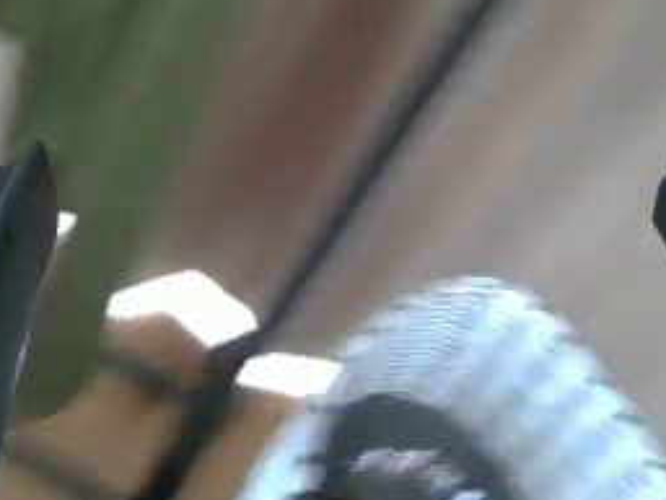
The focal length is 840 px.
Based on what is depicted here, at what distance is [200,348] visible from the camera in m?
1.005

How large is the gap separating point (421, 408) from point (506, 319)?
0.120 meters

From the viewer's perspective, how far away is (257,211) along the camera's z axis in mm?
916

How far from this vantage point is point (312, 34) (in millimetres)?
742

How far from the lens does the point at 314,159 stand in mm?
845

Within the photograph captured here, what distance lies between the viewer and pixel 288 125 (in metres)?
0.823

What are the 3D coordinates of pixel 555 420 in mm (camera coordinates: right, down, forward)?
(187, 144, 711)

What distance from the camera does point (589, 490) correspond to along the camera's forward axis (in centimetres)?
68.0

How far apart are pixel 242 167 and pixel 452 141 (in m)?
0.222

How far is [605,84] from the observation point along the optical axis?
2.397 ft

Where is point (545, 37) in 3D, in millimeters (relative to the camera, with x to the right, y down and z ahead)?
(182, -182, 712)

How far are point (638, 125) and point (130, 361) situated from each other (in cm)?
59.9

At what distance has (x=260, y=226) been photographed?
933 millimetres

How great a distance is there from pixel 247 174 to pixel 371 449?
1.015ft

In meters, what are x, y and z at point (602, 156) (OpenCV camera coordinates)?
(0.252, -0.088, 0.786)

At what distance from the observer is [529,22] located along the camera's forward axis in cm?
70.6
